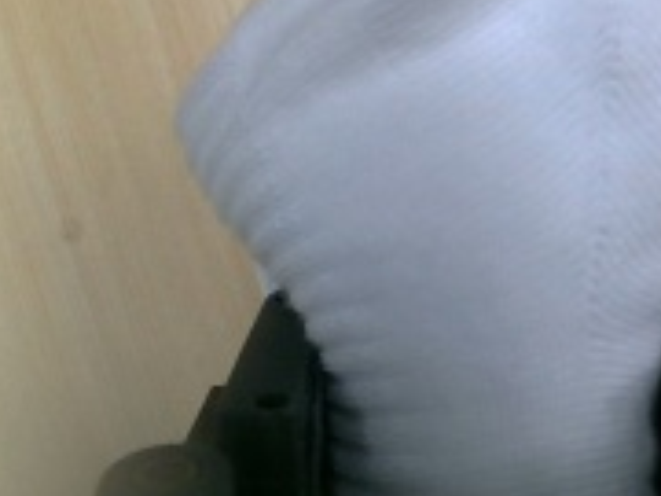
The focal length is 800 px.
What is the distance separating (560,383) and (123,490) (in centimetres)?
4.4

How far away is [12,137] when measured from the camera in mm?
218

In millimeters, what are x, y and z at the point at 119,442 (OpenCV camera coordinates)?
(-56, 52, 216)

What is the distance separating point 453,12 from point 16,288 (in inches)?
6.79

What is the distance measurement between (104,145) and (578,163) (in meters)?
0.163

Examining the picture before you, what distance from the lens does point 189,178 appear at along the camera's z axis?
21.5 centimetres

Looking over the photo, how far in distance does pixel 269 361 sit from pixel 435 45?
0.120ft

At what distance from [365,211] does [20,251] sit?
0.160m

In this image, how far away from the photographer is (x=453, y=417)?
0.084 m

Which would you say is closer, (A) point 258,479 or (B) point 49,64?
(A) point 258,479

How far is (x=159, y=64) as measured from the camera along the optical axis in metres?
0.215

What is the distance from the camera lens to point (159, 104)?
21.5 centimetres

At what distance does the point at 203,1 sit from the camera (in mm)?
215

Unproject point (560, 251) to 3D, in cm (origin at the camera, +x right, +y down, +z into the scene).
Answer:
(2.3, 0.0, 7.9)

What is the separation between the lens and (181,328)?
21.5cm

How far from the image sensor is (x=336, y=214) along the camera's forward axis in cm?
8.4

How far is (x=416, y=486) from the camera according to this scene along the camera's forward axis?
0.086 metres

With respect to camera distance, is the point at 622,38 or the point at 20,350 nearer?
the point at 622,38

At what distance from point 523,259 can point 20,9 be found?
183 millimetres

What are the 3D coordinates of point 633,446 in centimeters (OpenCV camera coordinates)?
(3.3, 2.2, 8.3)

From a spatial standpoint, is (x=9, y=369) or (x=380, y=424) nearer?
(x=380, y=424)
